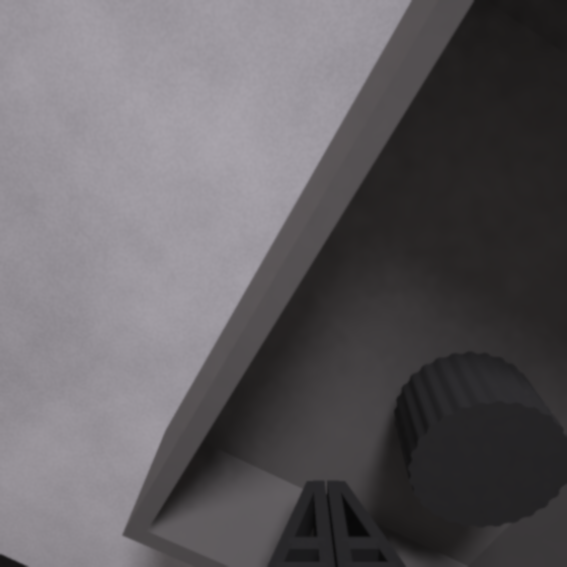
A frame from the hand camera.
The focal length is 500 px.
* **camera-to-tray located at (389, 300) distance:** 12.6 cm
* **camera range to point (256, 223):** 12.4 cm
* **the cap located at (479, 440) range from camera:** 11.5 cm
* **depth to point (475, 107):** 10.8 cm
